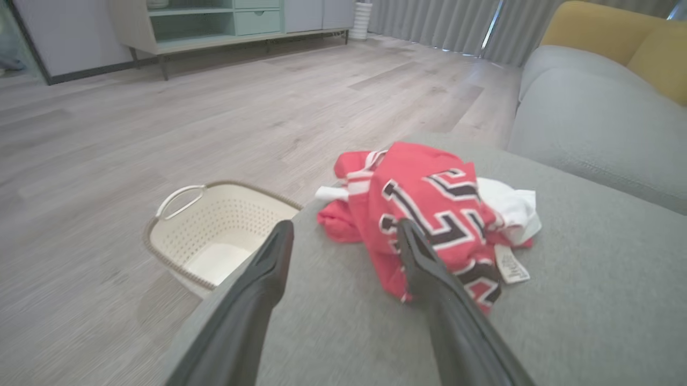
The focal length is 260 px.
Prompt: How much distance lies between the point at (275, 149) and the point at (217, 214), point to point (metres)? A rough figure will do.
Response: About 0.46 m

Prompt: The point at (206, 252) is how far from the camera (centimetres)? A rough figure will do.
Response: About 64 cm

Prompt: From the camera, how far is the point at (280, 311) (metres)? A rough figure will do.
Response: About 0.19 m

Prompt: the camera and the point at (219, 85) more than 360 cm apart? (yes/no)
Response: No

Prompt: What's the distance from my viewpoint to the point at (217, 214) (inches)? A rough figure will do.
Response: About 25 in

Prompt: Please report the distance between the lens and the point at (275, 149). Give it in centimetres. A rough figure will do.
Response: About 103 cm

